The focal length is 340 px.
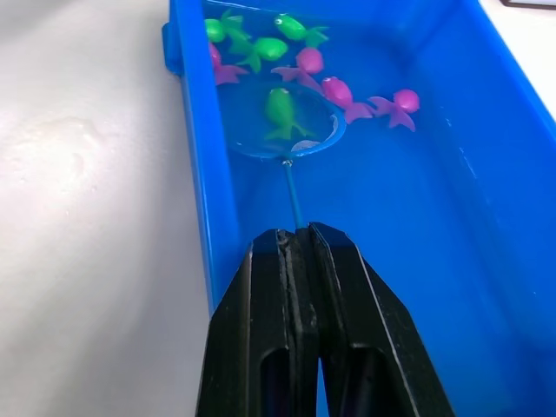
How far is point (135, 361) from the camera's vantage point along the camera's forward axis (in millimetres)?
140

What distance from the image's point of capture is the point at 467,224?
8.32 inches

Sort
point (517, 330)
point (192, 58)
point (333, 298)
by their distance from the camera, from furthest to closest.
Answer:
point (517, 330) > point (192, 58) > point (333, 298)

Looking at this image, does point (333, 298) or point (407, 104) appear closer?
point (333, 298)

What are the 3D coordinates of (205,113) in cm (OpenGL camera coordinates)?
(-2.6, 3.3, -12.1)

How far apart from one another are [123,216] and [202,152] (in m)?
0.074

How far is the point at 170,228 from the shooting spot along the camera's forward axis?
0.547 feet

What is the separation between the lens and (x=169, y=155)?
0.601ft

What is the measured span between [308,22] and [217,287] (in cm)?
21.9

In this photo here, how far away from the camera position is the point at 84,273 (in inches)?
5.79

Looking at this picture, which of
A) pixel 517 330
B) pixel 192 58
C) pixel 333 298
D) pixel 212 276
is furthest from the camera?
pixel 517 330

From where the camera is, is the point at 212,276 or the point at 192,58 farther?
the point at 192,58

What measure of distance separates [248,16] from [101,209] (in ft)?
0.517

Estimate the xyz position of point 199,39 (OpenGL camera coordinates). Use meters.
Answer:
(-0.033, 0.068, -0.140)

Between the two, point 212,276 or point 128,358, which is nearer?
point 212,276

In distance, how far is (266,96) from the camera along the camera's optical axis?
0.197 meters

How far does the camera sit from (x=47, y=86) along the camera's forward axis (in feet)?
0.594

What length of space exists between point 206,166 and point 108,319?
8.5 cm

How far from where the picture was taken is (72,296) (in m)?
0.142

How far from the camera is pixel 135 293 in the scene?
0.150 m

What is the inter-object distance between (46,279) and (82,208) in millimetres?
35

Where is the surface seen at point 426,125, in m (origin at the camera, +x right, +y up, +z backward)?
(0.104, 0.056, -0.238)

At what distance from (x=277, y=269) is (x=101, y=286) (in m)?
0.112
